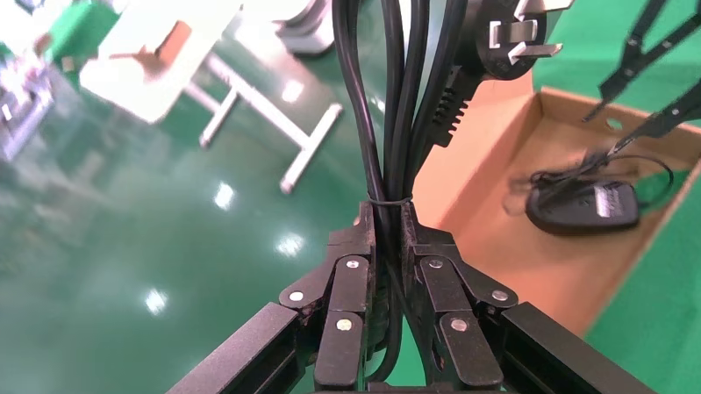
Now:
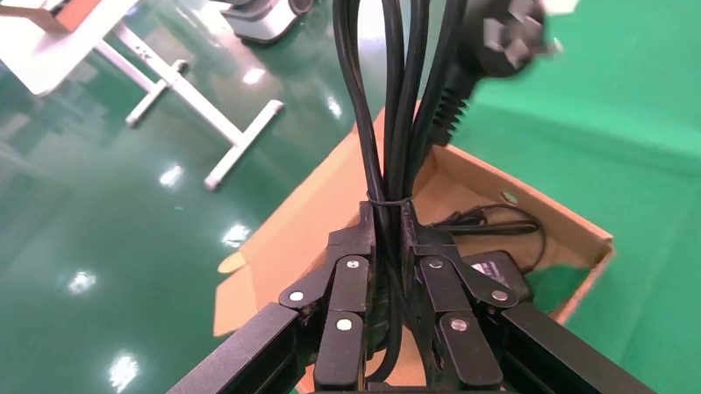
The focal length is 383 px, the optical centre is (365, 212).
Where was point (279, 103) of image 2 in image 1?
[339, 107]
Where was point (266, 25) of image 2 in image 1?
[317, 38]
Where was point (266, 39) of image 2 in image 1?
[318, 50]
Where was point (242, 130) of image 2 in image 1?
[308, 134]
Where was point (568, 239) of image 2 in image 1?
[671, 148]
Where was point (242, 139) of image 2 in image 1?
[309, 142]
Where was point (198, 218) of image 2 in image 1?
[278, 219]
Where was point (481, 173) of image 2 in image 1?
[586, 107]
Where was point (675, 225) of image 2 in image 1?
out of view
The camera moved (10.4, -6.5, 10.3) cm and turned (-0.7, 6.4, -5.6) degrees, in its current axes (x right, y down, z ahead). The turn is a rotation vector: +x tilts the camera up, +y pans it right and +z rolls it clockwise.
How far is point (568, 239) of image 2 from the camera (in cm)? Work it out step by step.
In image 1: (671, 148)
Lens distortion: small
Without the rotation = (671, 148) rotated by (0.7, -6.4, 5.6) degrees = (611, 174)
Shift in y = 174 − 239 = -65 px
Pixels from centre = 174 − 212 = -38 px
Depth = (focal length × move down − pixels from centre × move ahead) / shift = (383 × (-6.5) − (-38) × 10.3) / (-65) = (-2489.5 − (-391.4)) / (-65) = -2098.1 / (-65) = 32.3 cm
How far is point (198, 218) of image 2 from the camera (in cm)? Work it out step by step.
In image 1: (278, 219)
Lens distortion: small
Without the rotation = (278, 219) rotated by (0.7, -6.4, 5.6) degrees = (232, 204)
Shift in x = 232 − 198 = 34 px
Pixels from centre = 232 − 365 = -133 px
Depth = (focal length × move right − pixels from centre × move ahead) / shift = (383 × 10.4 − (-133) × 10.3) / 34 = (3983.2 − (-1369.9)) / 34 = 5353.1 / 34 = 157.4 cm
